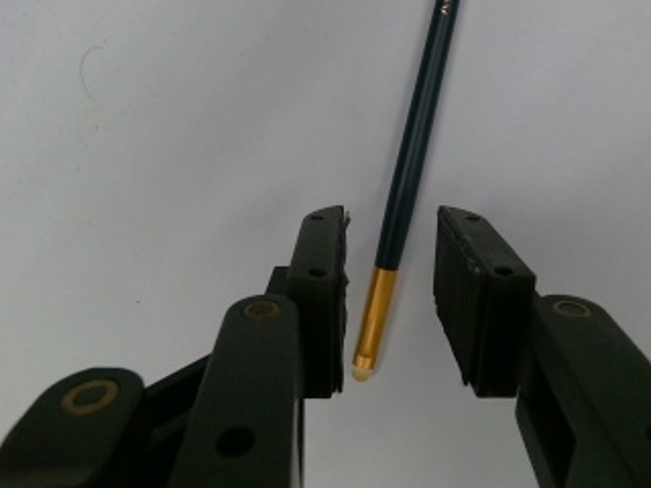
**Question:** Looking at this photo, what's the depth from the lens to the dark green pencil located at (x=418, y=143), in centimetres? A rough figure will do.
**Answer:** 12 centimetres

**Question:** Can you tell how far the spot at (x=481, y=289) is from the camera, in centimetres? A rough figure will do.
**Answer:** 8 centimetres

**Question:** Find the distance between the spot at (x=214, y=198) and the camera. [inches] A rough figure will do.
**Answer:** 6 inches

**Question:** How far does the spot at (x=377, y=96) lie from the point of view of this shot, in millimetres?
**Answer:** 127 millimetres

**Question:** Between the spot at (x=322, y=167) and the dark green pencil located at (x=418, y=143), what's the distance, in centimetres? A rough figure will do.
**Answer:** 3 centimetres

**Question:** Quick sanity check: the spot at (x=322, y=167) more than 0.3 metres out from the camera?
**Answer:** No

